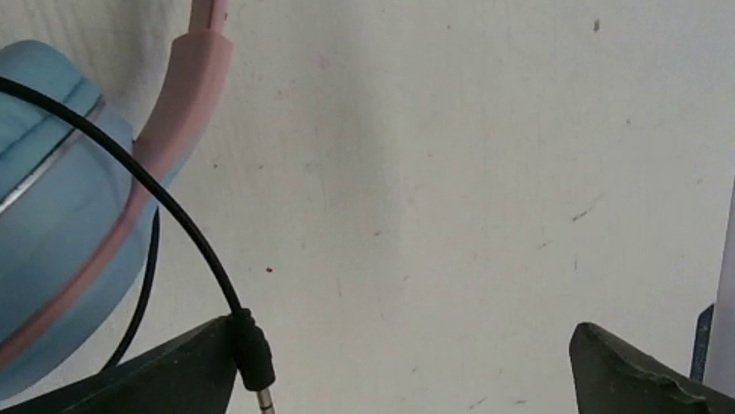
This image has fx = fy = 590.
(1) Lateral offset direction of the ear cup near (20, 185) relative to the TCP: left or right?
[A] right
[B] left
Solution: [B]
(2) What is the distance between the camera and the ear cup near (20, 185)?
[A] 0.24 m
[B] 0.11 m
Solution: [B]
